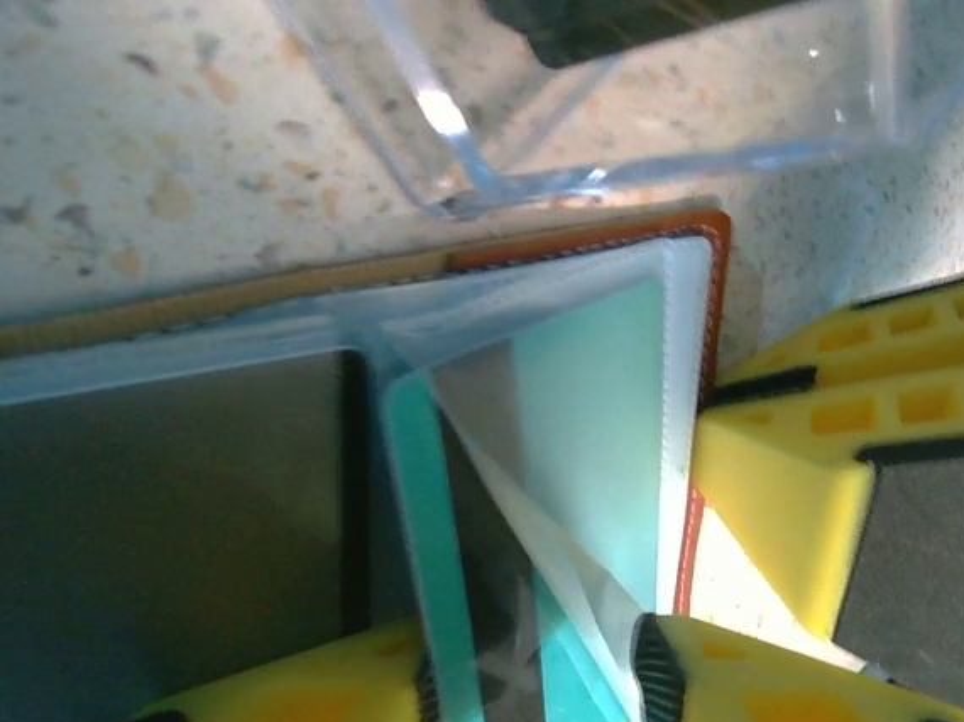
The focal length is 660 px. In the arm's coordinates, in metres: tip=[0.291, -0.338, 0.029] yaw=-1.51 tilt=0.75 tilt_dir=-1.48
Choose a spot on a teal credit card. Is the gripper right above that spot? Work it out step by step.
Teal credit card: pixel (443, 624)
Where the gripper would land: (524, 625)
Offset right in the image ~ -0.015 m
Offset up in the image ~ 0.011 m
Image right, in the arm's axes = (cos(yaw), sin(yaw)) = (cos(-1.51), sin(-1.51)) = (0.061, -0.998)
Image up, in the arm's axes = (-sin(yaw), cos(yaw)) = (0.998, 0.061)
Move = offset right * image right + offset up * image up = -0.015 * (0.061, -0.998) + 0.011 * (0.998, 0.061) = (0.010, 0.016) m
Goal = tip + move = (0.291, -0.338) + (0.010, 0.016) = (0.301, -0.322) m
Length of the move = sqrt(0.010**2 + 0.016**2) = 0.019 m
Lined up (within 0.02 m)? 0.019 < 0.02, so yes
